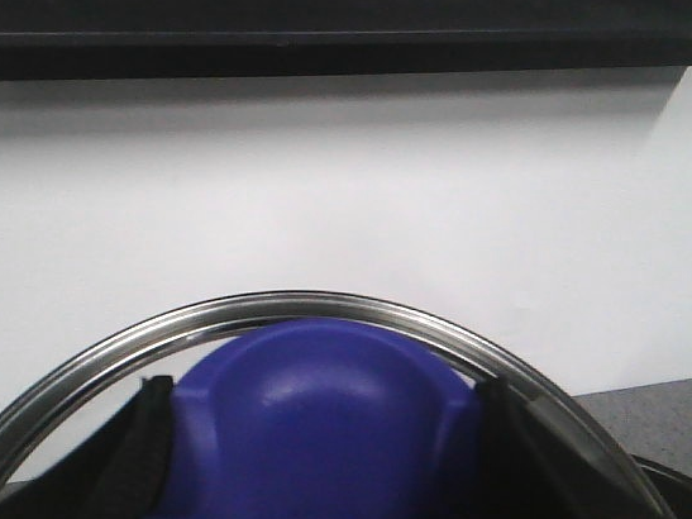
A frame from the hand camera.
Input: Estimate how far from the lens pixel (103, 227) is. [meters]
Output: About 0.395 meters from the camera.
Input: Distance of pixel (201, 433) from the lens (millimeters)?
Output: 104 millimeters.
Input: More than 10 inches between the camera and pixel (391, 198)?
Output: yes
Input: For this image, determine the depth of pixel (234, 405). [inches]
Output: About 4.3 inches.
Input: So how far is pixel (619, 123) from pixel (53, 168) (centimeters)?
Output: My estimate is 38.5 centimeters.
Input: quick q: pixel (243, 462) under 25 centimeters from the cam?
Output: yes
